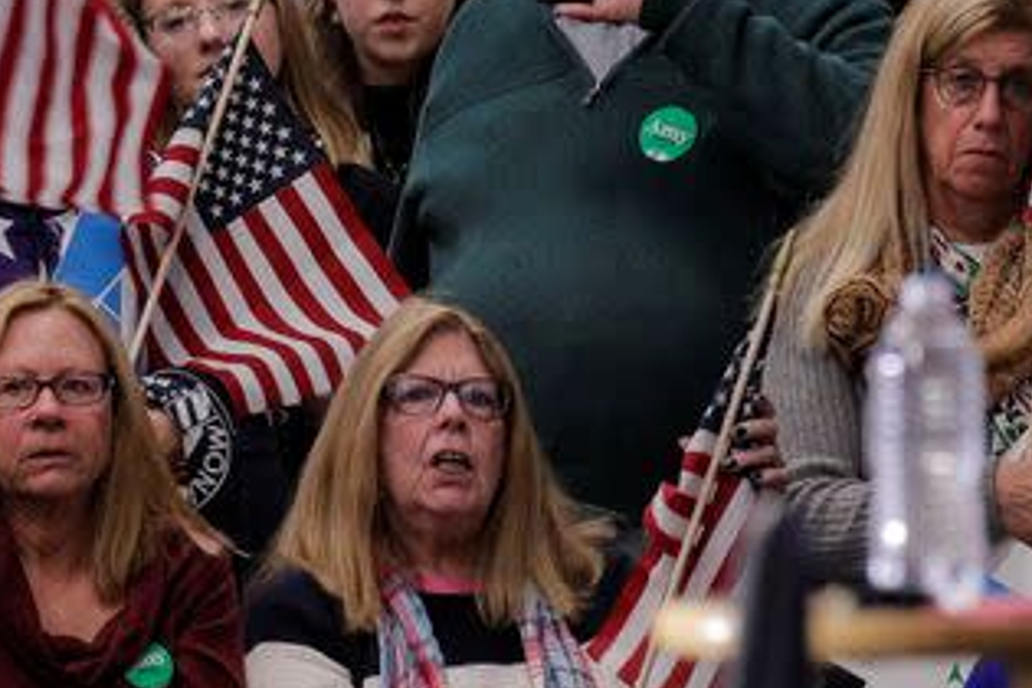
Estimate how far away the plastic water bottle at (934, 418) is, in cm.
706.4
